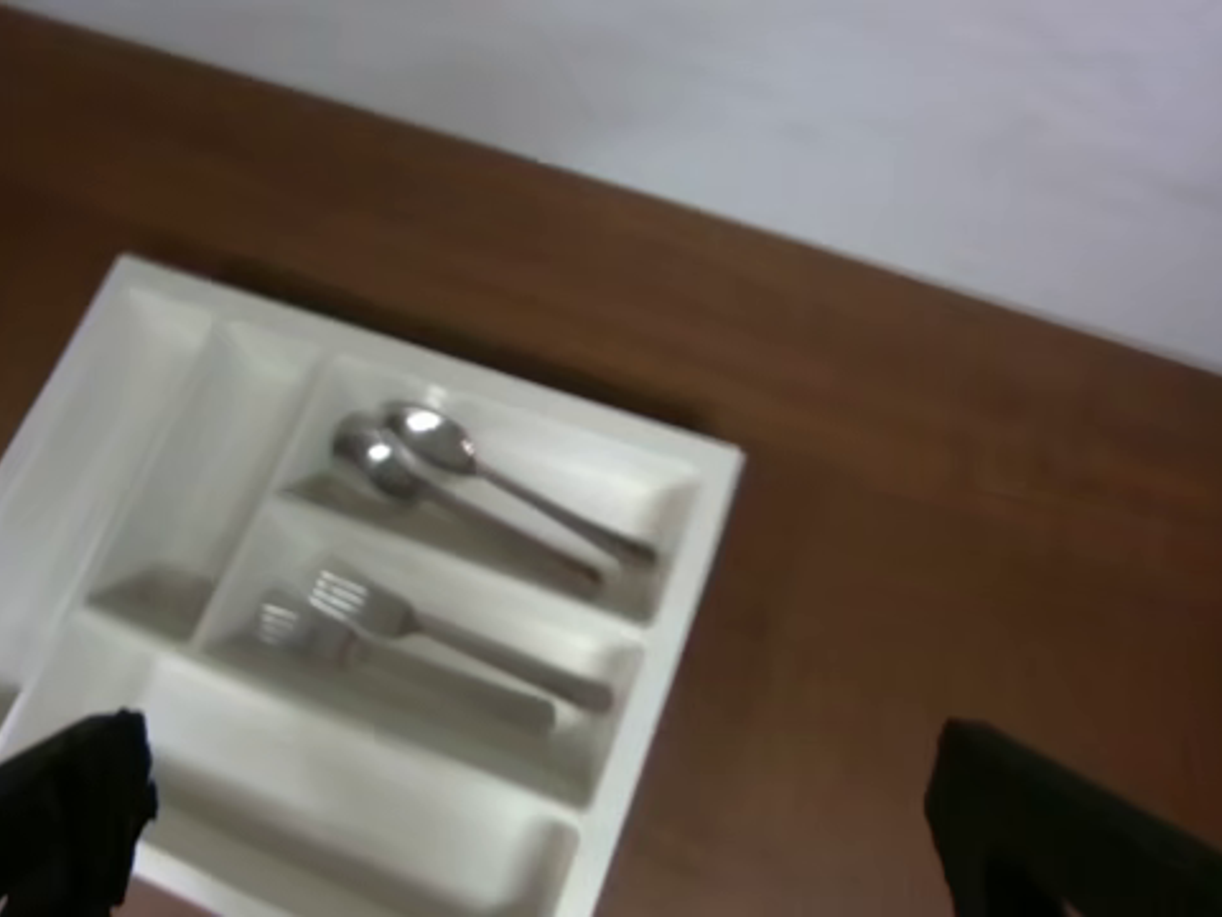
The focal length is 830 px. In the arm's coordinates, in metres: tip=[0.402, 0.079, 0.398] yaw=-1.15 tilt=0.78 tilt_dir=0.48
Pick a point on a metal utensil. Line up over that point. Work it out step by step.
Metal utensil: pixel (431, 434)
Spot straight below the gripper: (578, 758)
Error right in the image: about -0.089 m
Error up in the image: about 0.194 m
Image right, in the arm's axes = (cos(yaw), sin(yaw)) = (cos(-1.15), sin(-1.15)) = (0.408, -0.913)
Image up, in the arm's axes = (-sin(yaw), cos(yaw)) = (0.913, 0.408)
Move = error right * image right + error up * image up = -0.089 * (0.408, -0.913) + 0.194 * (0.913, 0.408) = (0.141, 0.160) m
Target = tip + move = (0.402, 0.079) + (0.141, 0.160) = (0.543, 0.239) m
Distance to move = sqrt(0.141^2 + 0.160^2) = 0.213 m
Lined up already (within 0.02 m)? 0.213 >= 0.02, so no
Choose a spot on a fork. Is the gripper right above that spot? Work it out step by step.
Fork: pixel (301, 632)
Spot straight below the gripper: (578, 758)
Error right in the image: about -0.170 m
Error up in the image: about 0.073 m
Image right, in the arm's axes = (cos(yaw), sin(yaw)) = (cos(-1.15), sin(-1.15)) = (0.408, -0.913)
Image up, in the arm's axes = (-sin(yaw), cos(yaw)) = (0.913, 0.408)
Move = error right * image right + error up * image up = -0.170 * (0.408, -0.913) + 0.073 * (0.913, 0.408) = (-0.003, 0.185) m
Target = tip + move = (0.402, 0.079) + (-0.003, 0.185) = (0.399, 0.264) m
Distance to move = sqrt((-0.003)^2 + 0.185^2) = 0.185 m
Lined up (within 0.02 m)? 0.185 >= 0.02, so no
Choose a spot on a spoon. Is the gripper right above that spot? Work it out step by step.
Spoon: pixel (375, 467)
Spot straight below the gripper: (578, 758)
Error right in the image: about -0.124 m
Error up in the image: about 0.172 m
Image right, in the arm's axes = (cos(yaw), sin(yaw)) = (cos(-1.15), sin(-1.15)) = (0.408, -0.913)
Image up, in the arm's axes = (-sin(yaw), cos(yaw)) = (0.913, 0.408)
Move = error right * image right + error up * image up = -0.124 * (0.408, -0.913) + 0.172 * (0.913, 0.408) = (0.106, 0.183) m
Target = tip + move = (0.402, 0.079) + (0.106, 0.183) = (0.508, 0.262) m
Distance to move = sqrt(0.106^2 + 0.183^2) = 0.211 m
Lined up (within 0.02 m)? 0.211 >= 0.02, so no
